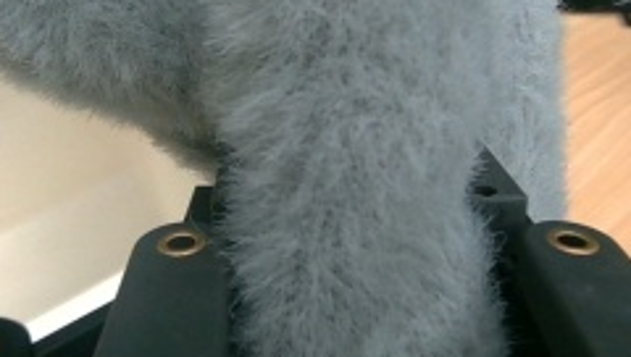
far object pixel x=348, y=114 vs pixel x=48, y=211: Pixel x=48, y=211.
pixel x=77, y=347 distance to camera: 68 mm.
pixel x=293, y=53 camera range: 76 mm.
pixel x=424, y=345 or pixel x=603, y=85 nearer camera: Pixel x=424, y=345.
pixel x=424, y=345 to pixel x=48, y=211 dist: 304 mm.
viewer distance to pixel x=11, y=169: 322 mm.
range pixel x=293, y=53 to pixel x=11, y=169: 300 mm.
